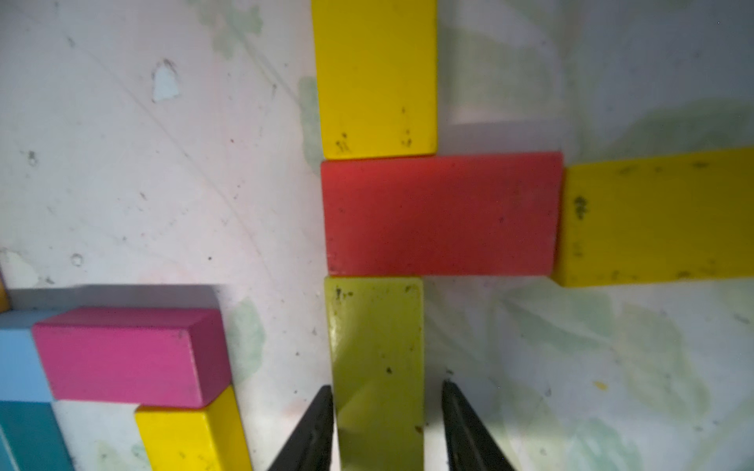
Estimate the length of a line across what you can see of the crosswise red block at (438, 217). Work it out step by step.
True size: about 5.9 cm
Edge pixels: (324, 222), (558, 213)
Apparent size = sqrt((558 - 324)^2 + (222 - 213)^2) = 234 px
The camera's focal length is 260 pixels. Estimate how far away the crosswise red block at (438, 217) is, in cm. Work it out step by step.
Distance from the camera = focal length * true size / apparent size = 260 * 5.9 / 234 = 6.6 cm
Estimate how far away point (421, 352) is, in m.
0.077
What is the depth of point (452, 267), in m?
0.070
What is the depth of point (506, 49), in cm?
7.2
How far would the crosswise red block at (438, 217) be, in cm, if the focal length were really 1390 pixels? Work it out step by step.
Distance from the camera = focal length * true size / apparent size = 1390 * 5.9 / 234 = 35.0 cm
